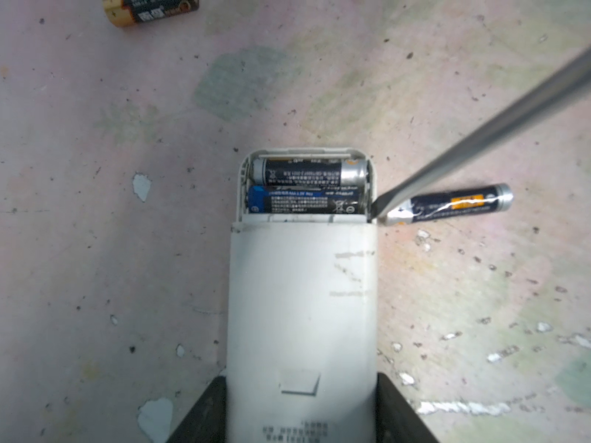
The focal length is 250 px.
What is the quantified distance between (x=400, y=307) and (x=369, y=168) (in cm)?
5.2

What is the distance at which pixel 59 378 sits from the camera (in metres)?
0.12

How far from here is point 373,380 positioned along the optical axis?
0.08 metres

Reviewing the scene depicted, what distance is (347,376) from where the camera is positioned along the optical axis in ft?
0.25

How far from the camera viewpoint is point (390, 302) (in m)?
0.10

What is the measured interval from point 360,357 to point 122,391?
11.0 cm

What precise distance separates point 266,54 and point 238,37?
0.02 metres

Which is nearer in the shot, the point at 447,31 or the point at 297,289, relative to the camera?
the point at 297,289

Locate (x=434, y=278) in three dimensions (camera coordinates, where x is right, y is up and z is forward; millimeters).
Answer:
(54, -21, 95)

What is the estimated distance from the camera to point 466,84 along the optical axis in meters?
0.10

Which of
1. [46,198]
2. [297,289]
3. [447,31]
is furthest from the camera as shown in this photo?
[46,198]

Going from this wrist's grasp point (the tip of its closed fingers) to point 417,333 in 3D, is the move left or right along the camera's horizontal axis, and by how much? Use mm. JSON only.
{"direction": "right", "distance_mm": 47}

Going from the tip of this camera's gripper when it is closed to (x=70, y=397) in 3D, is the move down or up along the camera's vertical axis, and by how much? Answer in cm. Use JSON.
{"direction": "down", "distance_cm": 2.0}

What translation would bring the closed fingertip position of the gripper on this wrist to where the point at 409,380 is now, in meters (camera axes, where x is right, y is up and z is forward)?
(0.044, 0.001, 0.002)

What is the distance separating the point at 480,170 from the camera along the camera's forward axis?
0.10 metres

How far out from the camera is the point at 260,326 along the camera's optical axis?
8.1 cm

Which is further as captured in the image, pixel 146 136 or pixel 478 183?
pixel 146 136

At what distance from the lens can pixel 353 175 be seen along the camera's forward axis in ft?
0.31

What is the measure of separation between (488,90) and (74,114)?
0.625 feet

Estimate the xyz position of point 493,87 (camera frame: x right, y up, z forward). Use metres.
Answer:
(0.077, 0.048, 0.101)

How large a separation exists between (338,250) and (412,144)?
0.177 feet

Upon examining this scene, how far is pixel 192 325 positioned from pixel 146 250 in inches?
1.55

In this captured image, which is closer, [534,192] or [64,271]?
[534,192]

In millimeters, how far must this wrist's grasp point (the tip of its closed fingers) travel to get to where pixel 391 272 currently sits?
55

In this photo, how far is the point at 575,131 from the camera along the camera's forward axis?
94 millimetres

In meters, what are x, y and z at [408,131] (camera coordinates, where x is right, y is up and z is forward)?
(0.046, 0.034, 0.104)

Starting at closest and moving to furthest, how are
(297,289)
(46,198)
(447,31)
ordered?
(297,289)
(447,31)
(46,198)
